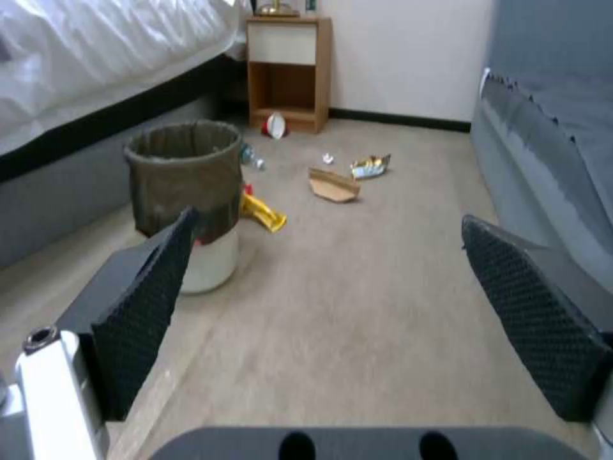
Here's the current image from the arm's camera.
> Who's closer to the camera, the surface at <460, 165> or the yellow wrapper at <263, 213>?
the yellow wrapper at <263, 213>
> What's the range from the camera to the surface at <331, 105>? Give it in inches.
around 73 inches
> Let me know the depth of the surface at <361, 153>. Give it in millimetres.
around 1446 millimetres
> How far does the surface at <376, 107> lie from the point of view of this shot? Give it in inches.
around 71 inches
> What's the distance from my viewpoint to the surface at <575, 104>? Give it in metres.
around 0.80 metres
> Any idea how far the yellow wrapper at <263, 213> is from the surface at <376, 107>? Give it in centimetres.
around 111 centimetres
